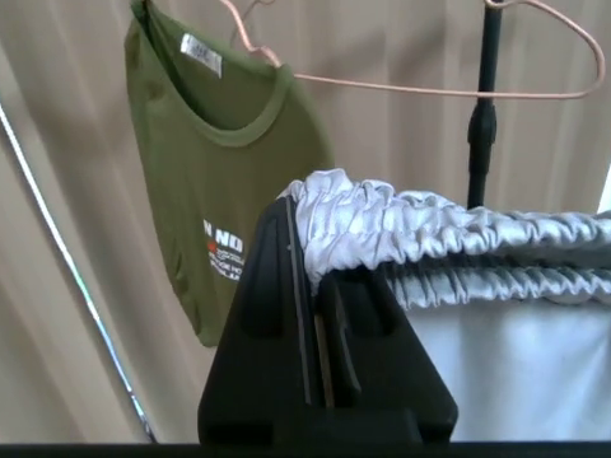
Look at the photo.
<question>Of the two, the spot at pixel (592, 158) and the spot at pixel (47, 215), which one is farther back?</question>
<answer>The spot at pixel (592, 158)</answer>
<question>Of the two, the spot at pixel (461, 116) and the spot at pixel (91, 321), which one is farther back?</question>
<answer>The spot at pixel (461, 116)</answer>
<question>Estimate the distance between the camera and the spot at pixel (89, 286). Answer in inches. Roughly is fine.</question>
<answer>24 inches</answer>
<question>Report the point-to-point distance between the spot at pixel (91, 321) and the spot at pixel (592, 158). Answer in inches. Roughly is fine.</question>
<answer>45 inches</answer>
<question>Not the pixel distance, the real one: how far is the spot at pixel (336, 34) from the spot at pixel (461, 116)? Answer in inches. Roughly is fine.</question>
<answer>12 inches</answer>
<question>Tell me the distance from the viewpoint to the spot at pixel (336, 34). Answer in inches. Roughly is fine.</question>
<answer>25 inches</answer>
